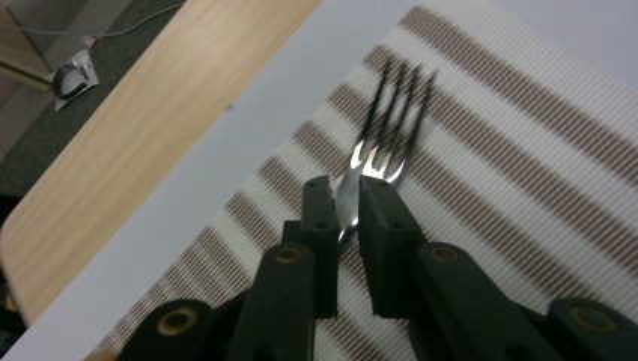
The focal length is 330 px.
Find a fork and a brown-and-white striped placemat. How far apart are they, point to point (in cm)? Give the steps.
Fork: at (379, 158), depth: about 13.6 cm
Brown-and-white striped placemat: at (519, 191), depth: about 11.9 cm
Offset in the image plane: about 5.0 cm
Depth offset = 13.6 - 11.9 = 1.7 cm
Total distance = sqrt(offset in the image plane^2 + depth offset^2) = sqrt(5.0^2 + 1.7^2) = 5.3 cm
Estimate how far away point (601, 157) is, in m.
0.114
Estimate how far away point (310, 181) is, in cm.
10.2
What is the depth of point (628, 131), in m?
0.113
